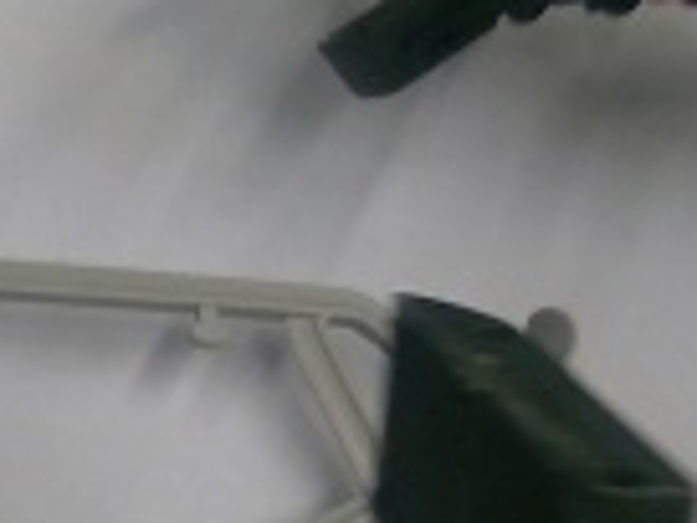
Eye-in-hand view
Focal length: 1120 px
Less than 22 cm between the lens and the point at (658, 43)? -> No
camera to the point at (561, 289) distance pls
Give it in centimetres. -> Approx. 35.0 cm
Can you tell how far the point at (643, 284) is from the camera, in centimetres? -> Approx. 36.1 cm
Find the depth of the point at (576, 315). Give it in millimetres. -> Approx. 345 mm
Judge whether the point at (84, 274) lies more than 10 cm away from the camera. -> Yes
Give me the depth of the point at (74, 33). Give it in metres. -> Approx. 0.358 m
